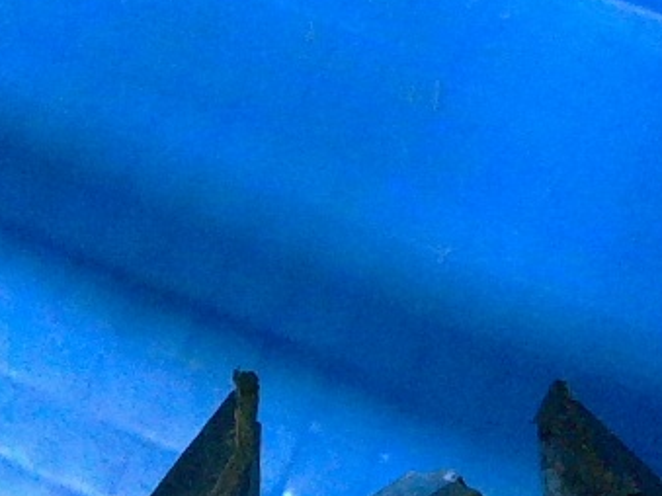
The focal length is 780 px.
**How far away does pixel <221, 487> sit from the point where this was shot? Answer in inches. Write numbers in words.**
three inches

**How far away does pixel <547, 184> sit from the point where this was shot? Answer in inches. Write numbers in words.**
ten inches

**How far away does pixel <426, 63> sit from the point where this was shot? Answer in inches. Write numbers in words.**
ten inches

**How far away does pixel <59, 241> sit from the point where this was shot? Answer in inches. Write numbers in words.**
ten inches

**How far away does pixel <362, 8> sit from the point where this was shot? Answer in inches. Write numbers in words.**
eleven inches

